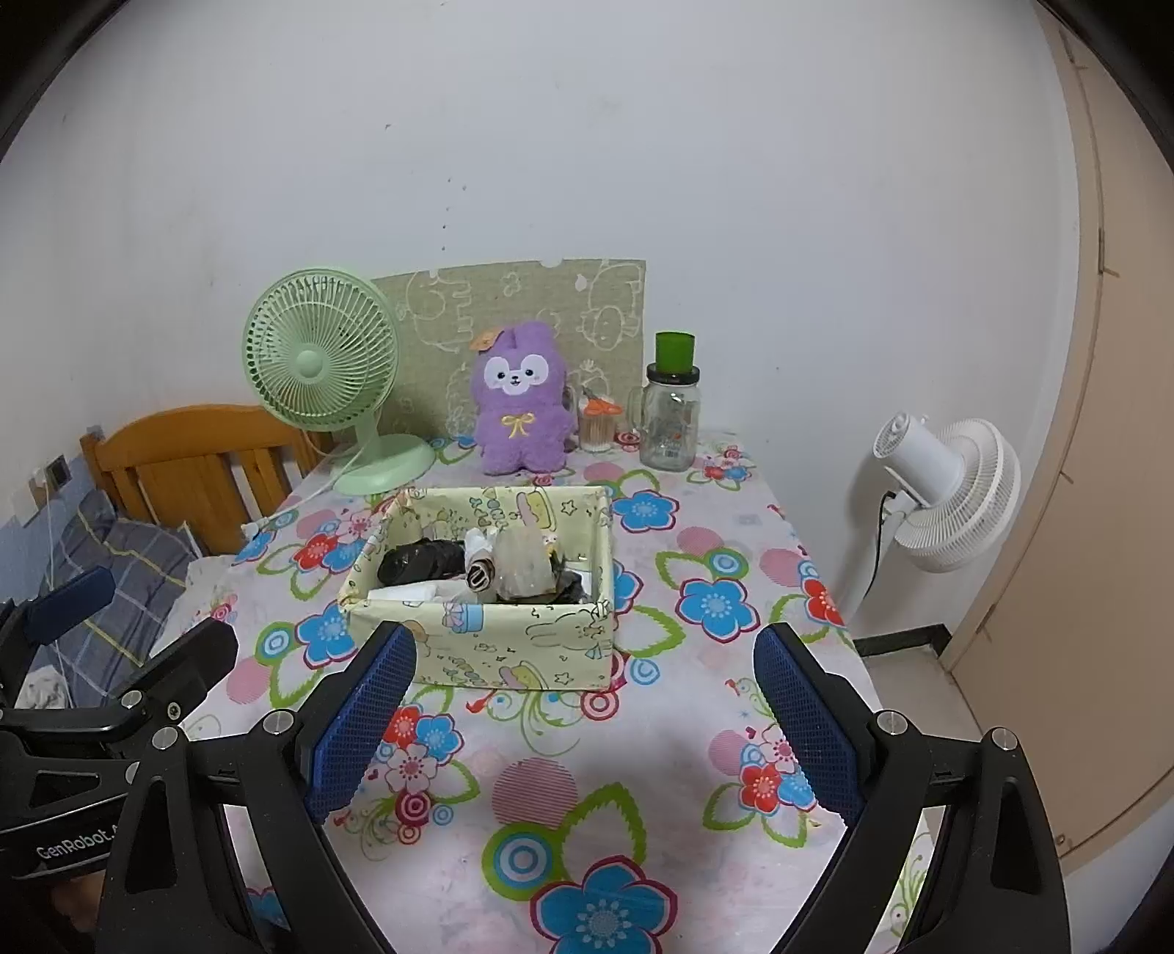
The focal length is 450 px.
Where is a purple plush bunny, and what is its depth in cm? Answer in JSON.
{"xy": [519, 401], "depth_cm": 59.9}
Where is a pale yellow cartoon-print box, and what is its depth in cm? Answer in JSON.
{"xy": [514, 646], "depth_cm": 29.7}
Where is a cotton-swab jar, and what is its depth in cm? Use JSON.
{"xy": [596, 423], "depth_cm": 65.5}
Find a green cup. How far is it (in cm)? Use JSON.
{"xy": [675, 354], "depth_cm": 54.9}
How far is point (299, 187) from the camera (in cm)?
49.6
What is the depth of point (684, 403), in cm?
57.8
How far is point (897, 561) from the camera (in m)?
0.927
